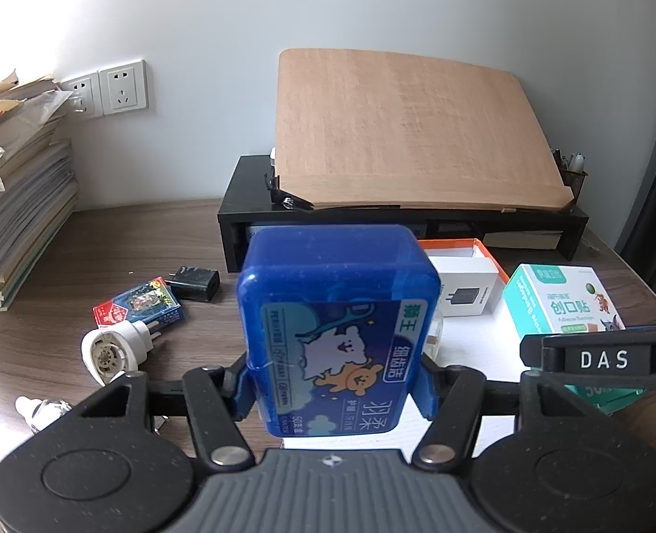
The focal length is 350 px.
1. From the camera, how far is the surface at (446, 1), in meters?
About 0.407m from the camera.
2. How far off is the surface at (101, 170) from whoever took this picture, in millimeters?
The camera is 516mm from the surface at (101, 170).
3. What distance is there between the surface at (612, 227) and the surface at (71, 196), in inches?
Around 47.9in, point to point.
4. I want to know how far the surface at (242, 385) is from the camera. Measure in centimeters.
About 10.5cm from the camera.
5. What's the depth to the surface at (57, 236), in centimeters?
Around 46.4cm.
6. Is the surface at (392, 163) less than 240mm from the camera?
no
